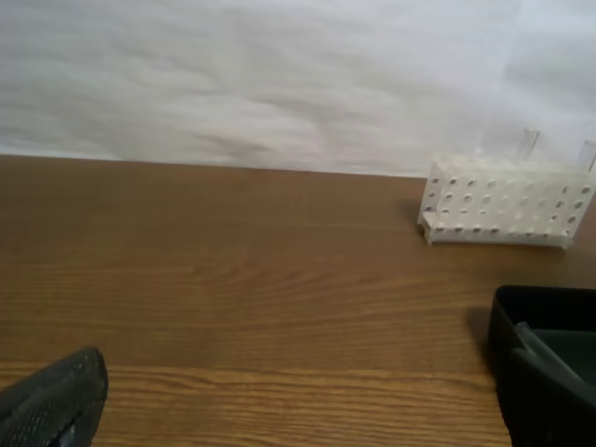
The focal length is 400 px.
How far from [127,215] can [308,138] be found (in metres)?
0.282

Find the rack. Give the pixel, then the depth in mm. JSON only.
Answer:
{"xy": [507, 205], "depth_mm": 456}

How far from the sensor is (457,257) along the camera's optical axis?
0.453 metres

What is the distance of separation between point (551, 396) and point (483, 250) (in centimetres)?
42.9

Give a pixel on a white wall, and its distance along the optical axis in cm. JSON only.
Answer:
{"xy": [222, 75], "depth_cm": 56.4}

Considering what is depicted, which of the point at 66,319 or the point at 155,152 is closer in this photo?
the point at 66,319

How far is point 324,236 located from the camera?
47.5 cm

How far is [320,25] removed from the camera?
0.531 metres

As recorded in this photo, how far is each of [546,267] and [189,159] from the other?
508 millimetres

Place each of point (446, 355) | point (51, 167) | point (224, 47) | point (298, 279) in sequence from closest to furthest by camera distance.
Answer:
point (446, 355)
point (298, 279)
point (224, 47)
point (51, 167)

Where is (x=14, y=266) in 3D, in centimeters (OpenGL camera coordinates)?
(-27.7, -4.2, -39.1)

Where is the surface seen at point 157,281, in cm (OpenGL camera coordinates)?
(-13.5, -5.5, -38.6)

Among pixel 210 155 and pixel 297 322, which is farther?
pixel 210 155

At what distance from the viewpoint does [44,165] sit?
23.43 inches

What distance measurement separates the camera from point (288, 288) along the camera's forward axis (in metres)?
0.388

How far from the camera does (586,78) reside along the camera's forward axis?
567 millimetres

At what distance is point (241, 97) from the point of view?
580mm

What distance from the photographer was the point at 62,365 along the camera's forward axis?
83 mm

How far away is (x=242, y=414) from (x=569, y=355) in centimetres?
27.2
